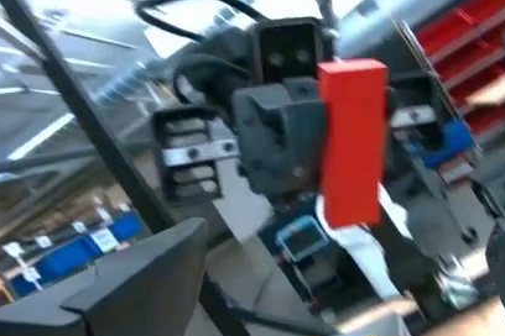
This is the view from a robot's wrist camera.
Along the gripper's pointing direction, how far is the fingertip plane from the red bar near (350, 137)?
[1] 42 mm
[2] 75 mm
2
